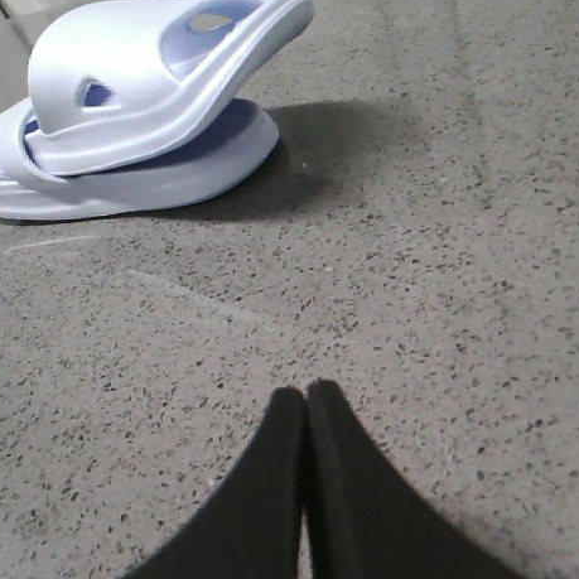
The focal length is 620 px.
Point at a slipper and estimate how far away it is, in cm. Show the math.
Location: (96, 112)
Edges: (117, 0), (133, 210)
Apparent size = sqrt((133 - 117)^2 + (210 - 0)^2) = 211 px
Actual size: about 10.3 cm
Depth = focal length * actual size / apparent size = 620 * 10.3 / 211 = 30.3 cm
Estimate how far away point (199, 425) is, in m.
0.21
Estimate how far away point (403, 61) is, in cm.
36.0
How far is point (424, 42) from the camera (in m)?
0.37
